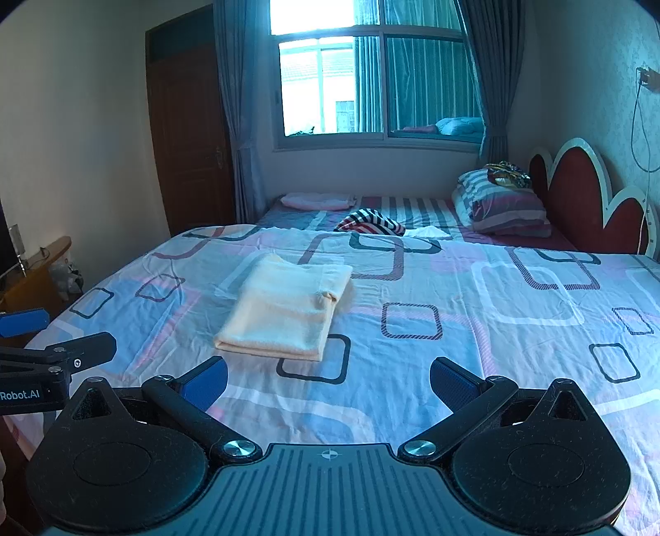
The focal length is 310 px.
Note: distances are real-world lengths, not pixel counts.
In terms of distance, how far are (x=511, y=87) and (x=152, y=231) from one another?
329.6 centimetres

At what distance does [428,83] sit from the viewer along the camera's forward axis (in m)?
1.898

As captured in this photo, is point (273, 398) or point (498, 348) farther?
point (498, 348)

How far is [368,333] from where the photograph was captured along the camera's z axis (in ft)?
1.677

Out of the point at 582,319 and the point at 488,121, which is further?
the point at 488,121

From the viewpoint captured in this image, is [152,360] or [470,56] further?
[470,56]

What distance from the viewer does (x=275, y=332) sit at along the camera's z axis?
489mm

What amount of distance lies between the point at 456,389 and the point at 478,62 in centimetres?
236.0

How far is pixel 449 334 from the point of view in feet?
1.628

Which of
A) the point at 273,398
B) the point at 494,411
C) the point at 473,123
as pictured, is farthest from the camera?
the point at 473,123

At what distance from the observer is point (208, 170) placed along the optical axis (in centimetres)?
235.6

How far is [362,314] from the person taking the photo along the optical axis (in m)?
0.558

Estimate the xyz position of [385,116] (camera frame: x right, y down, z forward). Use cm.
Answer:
(40.5, -125.5, 203.0)

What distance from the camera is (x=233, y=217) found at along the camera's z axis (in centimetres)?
249.2

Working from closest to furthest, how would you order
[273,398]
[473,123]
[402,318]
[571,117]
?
[273,398] → [402,318] → [571,117] → [473,123]

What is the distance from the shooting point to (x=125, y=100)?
1.889 metres

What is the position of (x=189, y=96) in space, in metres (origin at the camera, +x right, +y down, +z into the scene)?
(-1.190, -1.591, 2.044)

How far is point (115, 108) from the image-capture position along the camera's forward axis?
1.820 m

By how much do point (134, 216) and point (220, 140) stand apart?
104.7cm

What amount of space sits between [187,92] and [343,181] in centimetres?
158.0

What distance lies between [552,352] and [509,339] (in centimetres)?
8.9

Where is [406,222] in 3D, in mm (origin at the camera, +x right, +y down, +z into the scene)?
(440, -370, 1741)

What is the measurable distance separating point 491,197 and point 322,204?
1100mm
